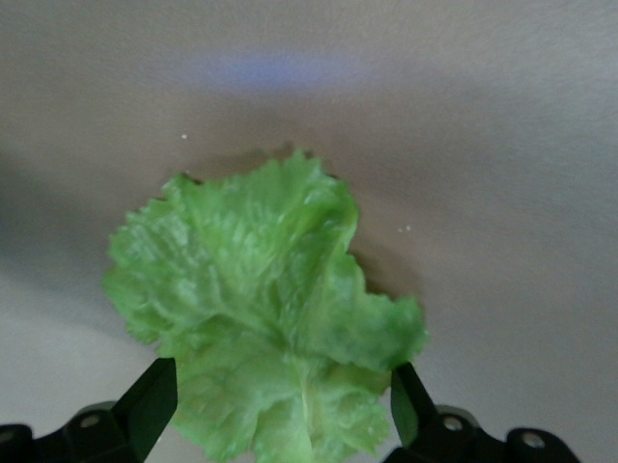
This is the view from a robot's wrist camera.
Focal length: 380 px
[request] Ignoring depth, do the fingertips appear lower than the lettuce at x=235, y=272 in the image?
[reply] yes
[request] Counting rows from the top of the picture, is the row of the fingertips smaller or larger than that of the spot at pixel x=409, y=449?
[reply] smaller
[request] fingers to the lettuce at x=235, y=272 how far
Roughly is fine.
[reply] 6 centimeters
